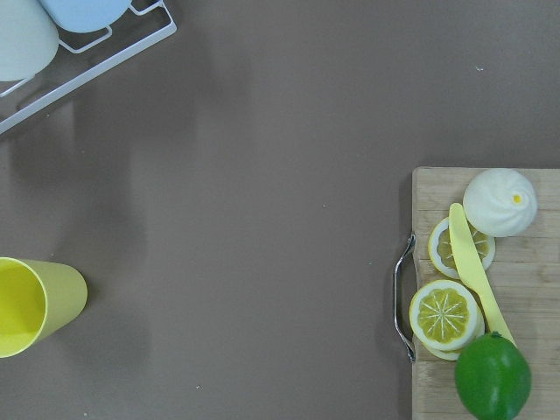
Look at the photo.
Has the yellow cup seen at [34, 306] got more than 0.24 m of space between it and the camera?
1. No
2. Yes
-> 2. Yes
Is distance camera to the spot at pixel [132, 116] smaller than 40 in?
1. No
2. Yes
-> 2. Yes
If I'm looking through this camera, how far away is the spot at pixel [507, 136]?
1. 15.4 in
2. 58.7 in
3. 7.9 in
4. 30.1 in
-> 1. 15.4 in
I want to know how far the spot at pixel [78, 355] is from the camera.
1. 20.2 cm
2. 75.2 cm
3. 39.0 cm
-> 3. 39.0 cm
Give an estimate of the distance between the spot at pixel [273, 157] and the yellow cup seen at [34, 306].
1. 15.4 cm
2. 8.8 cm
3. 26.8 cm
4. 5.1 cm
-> 3. 26.8 cm
